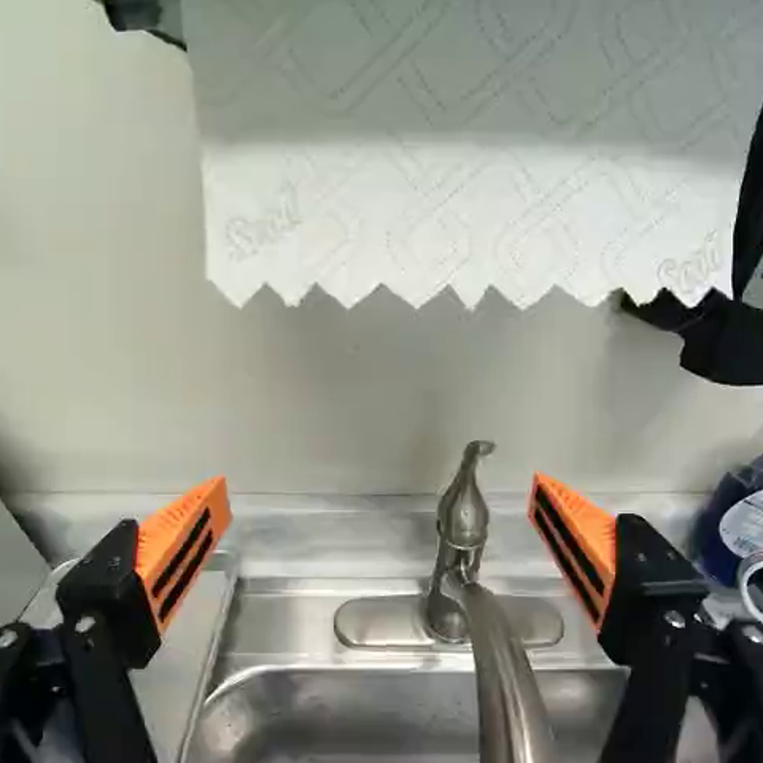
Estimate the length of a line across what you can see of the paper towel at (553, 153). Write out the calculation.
Real span ~ 19.0 cm
Endpoints: (202, 153), (744, 153)
Span in the image = 744 - 202 = 542 px
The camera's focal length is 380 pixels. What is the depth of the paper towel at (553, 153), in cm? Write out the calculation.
Depth = focal length * real span / span in the image = 380 * 19.0 / 542 = 13.3 cm
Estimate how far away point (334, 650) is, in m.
0.421
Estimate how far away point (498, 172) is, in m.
0.131
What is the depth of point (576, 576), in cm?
13.9
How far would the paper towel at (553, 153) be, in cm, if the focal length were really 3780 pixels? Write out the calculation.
Depth = focal length * real span / span in the image = 3780 * 19.0 / 542 = 132.5 cm
